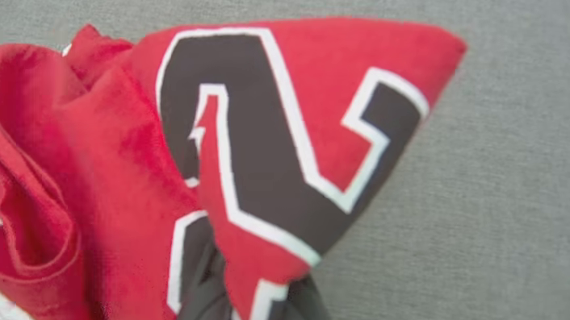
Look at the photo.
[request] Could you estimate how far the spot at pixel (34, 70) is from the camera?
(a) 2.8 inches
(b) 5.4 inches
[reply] (b)
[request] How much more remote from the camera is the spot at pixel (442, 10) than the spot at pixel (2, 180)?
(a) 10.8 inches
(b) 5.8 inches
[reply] (b)
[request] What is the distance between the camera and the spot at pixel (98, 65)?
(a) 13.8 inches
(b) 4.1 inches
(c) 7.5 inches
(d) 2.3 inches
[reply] (c)
